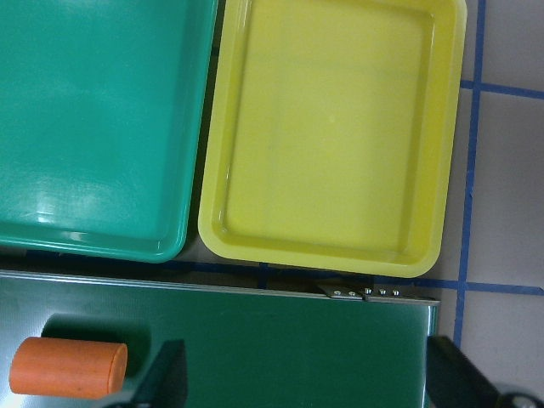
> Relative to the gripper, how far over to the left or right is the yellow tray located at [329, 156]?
right: 0.050 m
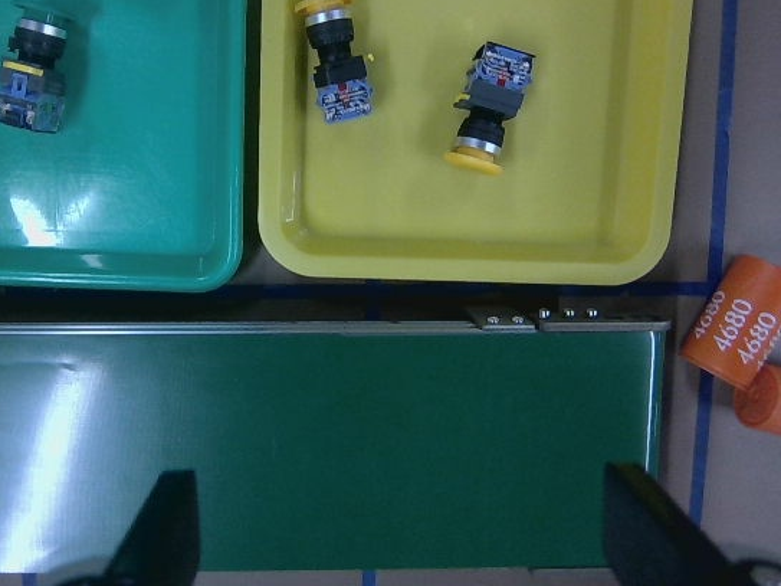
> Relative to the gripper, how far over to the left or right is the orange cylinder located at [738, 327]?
right: 0.238 m
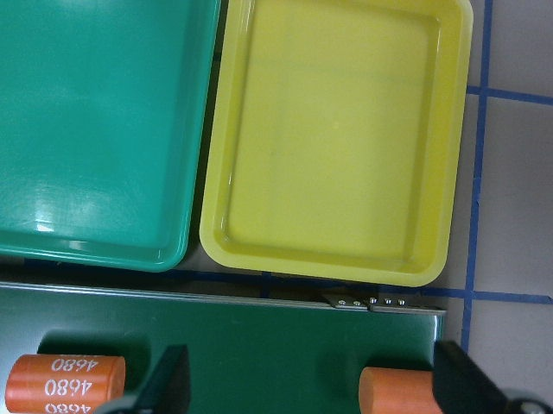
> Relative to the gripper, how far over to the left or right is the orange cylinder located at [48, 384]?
left: 0.202 m
